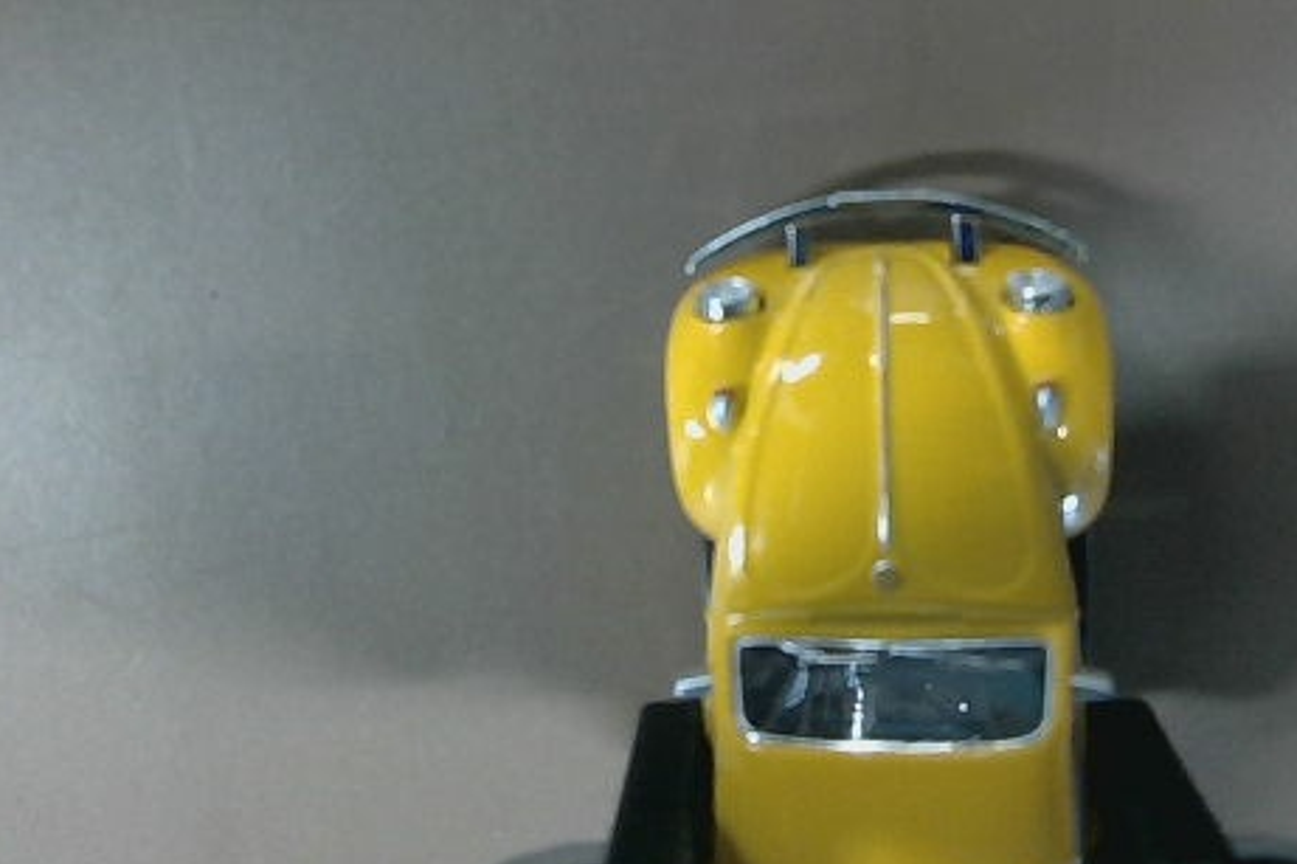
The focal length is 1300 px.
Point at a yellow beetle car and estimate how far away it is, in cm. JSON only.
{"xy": [890, 367], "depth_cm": 13.1}
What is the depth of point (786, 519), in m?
0.13
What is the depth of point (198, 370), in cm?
16.4
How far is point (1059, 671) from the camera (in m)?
0.13
